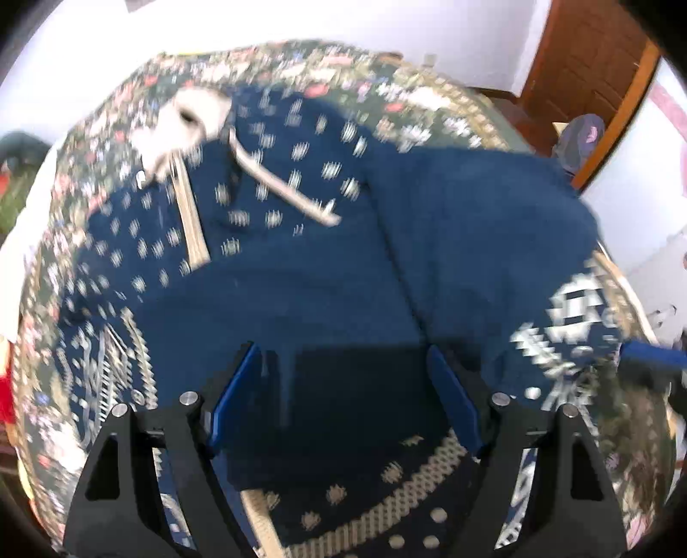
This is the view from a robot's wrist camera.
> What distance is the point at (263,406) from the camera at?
Approximately 12.2 centimeters
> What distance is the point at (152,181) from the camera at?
Approximately 16.2 centimeters
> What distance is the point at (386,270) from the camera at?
Approximately 14.8 centimeters
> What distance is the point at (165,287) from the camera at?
Approximately 14.6 centimeters
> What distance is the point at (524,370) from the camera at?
Approximately 11.1 centimeters
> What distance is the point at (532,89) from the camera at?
Approximately 116.3 centimeters
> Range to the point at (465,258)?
Approximately 12.6 centimeters
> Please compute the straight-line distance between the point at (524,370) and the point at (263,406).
Approximately 14.1 centimeters
